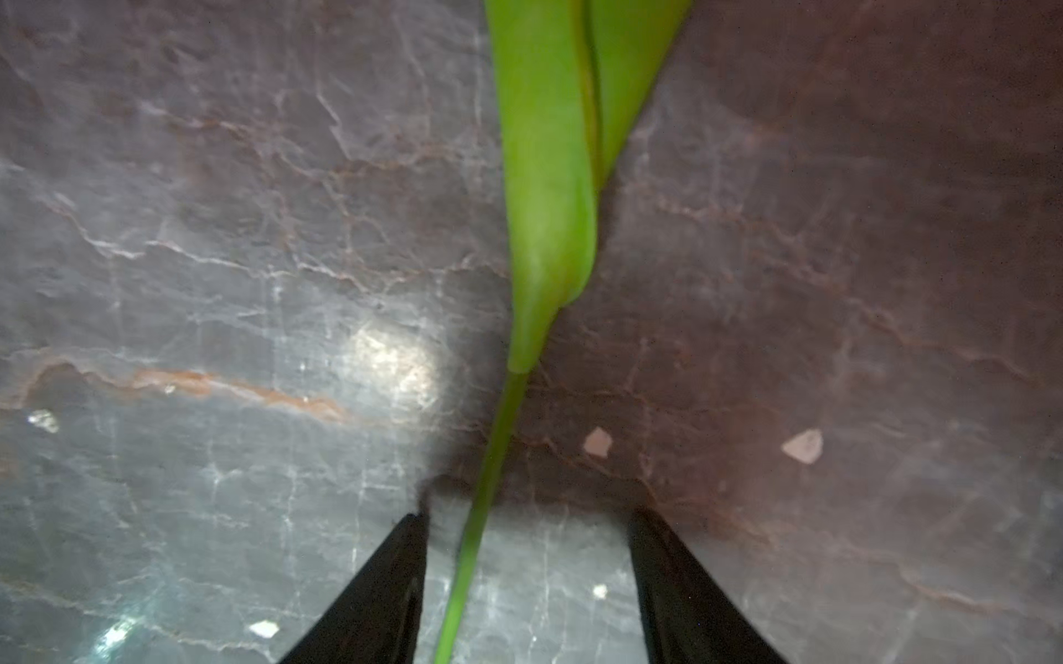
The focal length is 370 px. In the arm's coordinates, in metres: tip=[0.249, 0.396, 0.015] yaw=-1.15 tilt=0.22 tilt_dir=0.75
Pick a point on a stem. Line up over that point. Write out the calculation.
Stem: at (488, 488)
Going straight down, the gripper lands at: (527, 528)
Error right in the image ≈ -0.010 m
Error up in the image ≈ 0.011 m
Image right, in the arm's axes = (cos(yaw), sin(yaw)) = (cos(-1.15), sin(-1.15)) = (0.408, -0.913)
Image up, in the arm's axes = (-sin(yaw), cos(yaw)) = (0.913, 0.408)
Move = error right × image right + error up × image up = -0.010 × (0.408, -0.913) + 0.011 × (0.913, 0.408) = (0.006, 0.014) m
Target = tip + move = (0.249, 0.396) + (0.006, 0.014) = (0.255, 0.410) m
Distance to move = √(0.006² + 0.014²) = 0.015 m
Lined up to begin with (within 0.02 m)? 0.015 < 0.02, so yes
